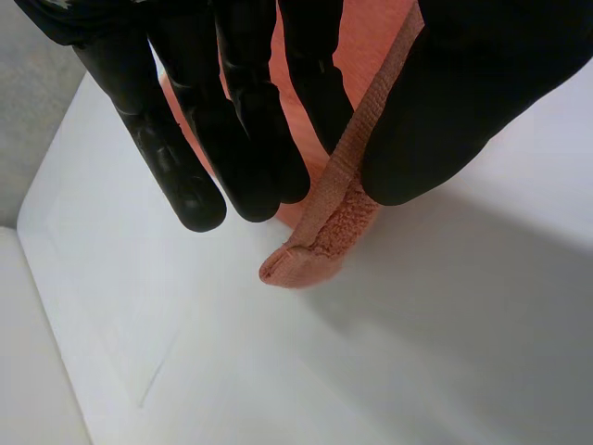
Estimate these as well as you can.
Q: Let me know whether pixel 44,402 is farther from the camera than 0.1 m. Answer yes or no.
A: Yes
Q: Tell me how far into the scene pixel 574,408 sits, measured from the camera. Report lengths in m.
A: 0.132
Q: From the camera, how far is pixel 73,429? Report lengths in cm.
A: 32.4
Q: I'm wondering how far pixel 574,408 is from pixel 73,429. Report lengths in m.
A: 0.377
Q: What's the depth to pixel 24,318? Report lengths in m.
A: 0.426
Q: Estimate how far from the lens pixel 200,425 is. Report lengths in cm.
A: 24.5
